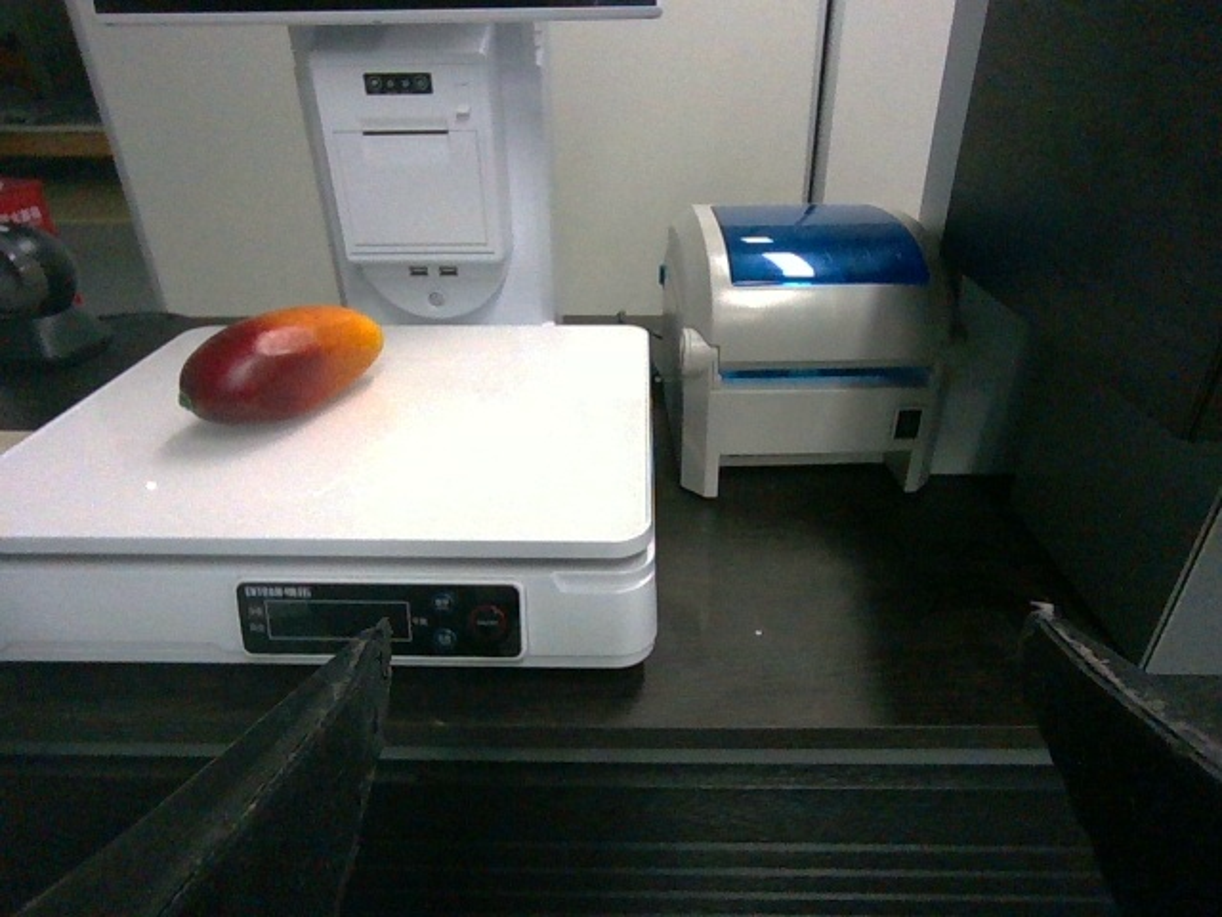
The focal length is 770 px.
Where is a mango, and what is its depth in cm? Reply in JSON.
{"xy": [279, 362], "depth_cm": 41.4}
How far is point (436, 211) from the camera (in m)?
0.585
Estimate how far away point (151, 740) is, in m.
0.365
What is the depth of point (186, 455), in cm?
41.1
